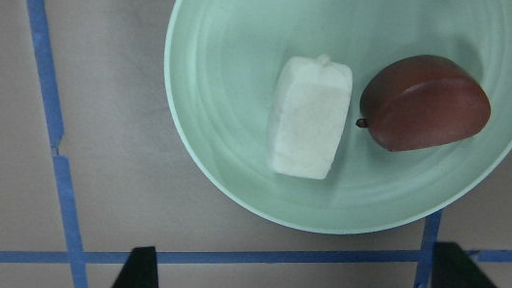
Question: Gripper needs to go left or right to reach the white bun @ <311, 116>?
1: right
2: left
Answer: 1

Question: how far to strafe and how far to raise or lower to aim at the brown bun @ <426, 103>
1: 7.3cm to the left and 4.6cm down
2: 7.3cm to the left and 4.6cm up
3: 7.3cm to the right and 4.6cm up
4: 7.3cm to the right and 4.6cm down
Answer: 3

Question: I'd like to know the vertical offset, gripper frame, from my fingers' line to the white bun @ <311, 116>.
1: 4.0cm down
2: 4.0cm up
Answer: 2

Question: How far should the end effector advance along its axis to be level with the brown bun @ <426, 103>?
1: 7.3cm
2: 2.0cm
3: 3.8cm
Answer: 1

